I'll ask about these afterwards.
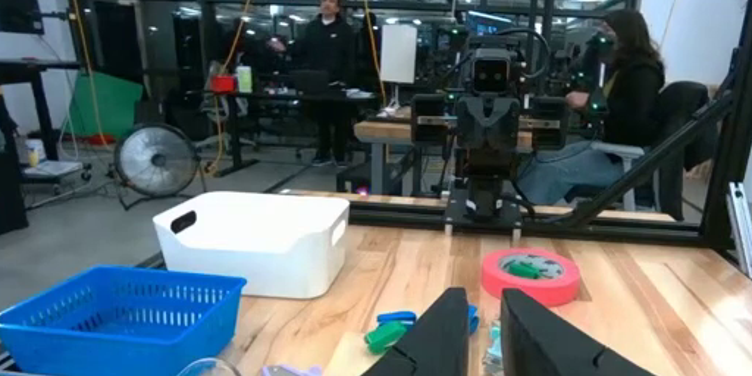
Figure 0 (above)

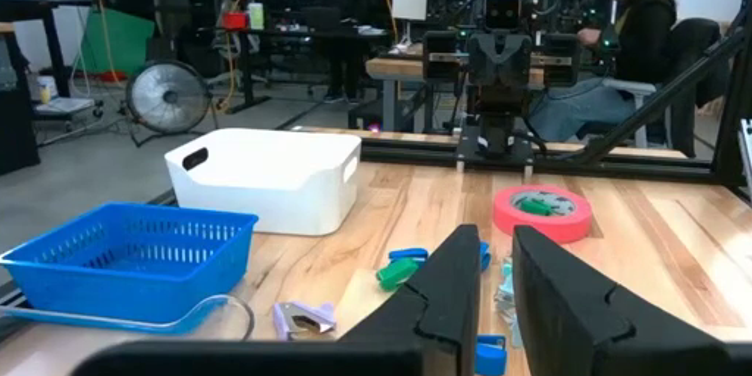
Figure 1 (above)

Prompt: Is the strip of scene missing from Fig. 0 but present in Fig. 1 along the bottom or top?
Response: bottom

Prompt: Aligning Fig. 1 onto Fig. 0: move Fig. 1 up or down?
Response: down

